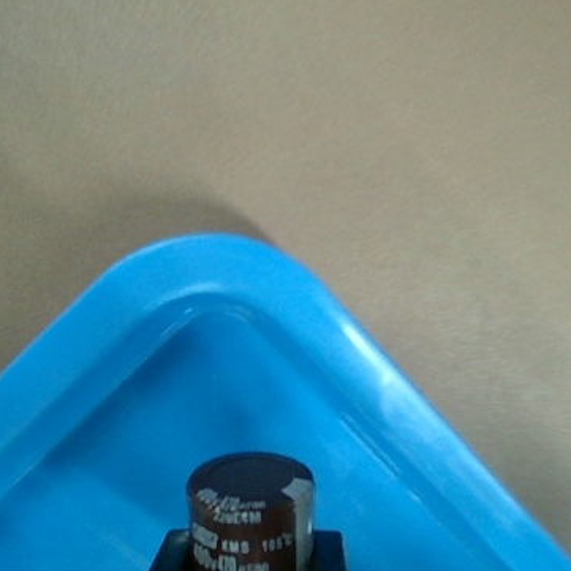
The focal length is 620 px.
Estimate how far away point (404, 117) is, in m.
0.162
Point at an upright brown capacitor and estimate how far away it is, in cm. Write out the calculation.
Position in the image: (250, 563)
Endpoints: (193, 567), (312, 567)
Size in pixels = 312 - 193 = 119 px
True size ~ 2.6 cm
Distance = focal length * true size / size in pixels = 620 * 2.6 / 119 = 13.5 cm
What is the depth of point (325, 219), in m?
0.168
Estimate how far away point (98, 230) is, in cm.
16.6
